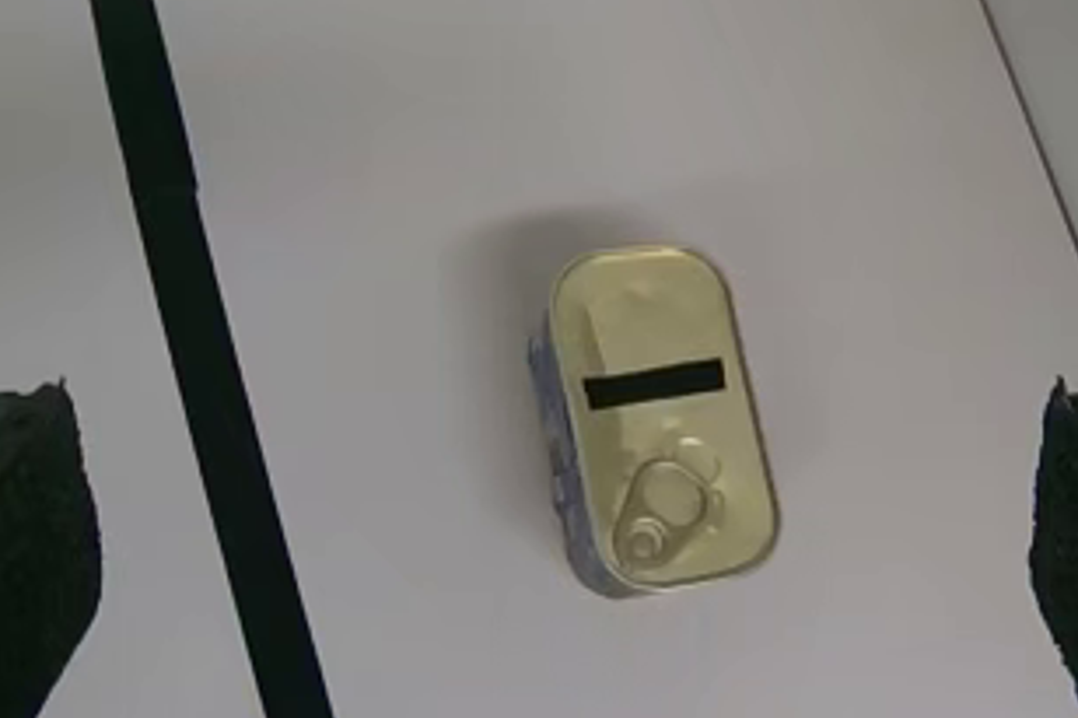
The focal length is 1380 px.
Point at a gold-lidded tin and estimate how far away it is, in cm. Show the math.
Position in the image: (666, 502)
Edge pixels: (611, 250), (682, 582)
Size in pixels = √((682 − 611)² + (582 − 250)²) = 340 px
Real size ≈ 9.9 cm
Depth = focal length × real size ÷ size in pixels = 1380 × 9.9 ÷ 340 = 40.2 cm
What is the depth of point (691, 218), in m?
0.47
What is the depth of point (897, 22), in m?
0.52
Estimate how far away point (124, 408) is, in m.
0.40
